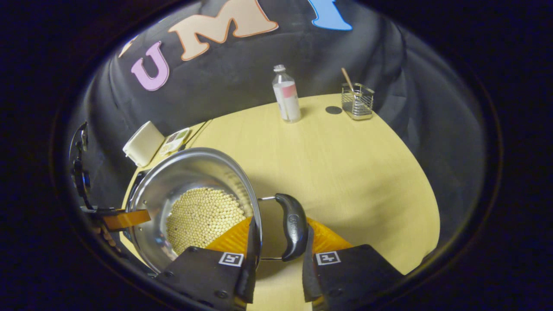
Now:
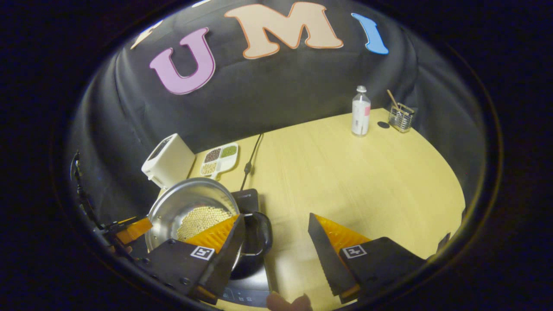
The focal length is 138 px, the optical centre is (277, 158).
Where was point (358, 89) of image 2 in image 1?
[276, 68]
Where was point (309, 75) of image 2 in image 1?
[244, 63]
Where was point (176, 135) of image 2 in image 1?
[149, 122]
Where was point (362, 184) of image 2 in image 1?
[250, 175]
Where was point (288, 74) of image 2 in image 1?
[223, 65]
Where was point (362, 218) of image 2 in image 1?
hidden
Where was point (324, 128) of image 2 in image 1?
[259, 114]
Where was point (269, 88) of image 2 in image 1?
[209, 80]
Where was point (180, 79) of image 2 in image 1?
[150, 80]
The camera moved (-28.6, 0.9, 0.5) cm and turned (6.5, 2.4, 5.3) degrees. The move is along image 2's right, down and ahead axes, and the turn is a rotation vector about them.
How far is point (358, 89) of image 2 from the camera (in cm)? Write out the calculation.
Match in image 1: (276, 68)
Lens distortion: too large to triangulate
Estimated depth: about 31.3 cm
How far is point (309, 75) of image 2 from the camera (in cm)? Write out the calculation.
Match in image 1: (244, 63)
Lens distortion: too large to triangulate
Estimated depth: about 40.4 cm
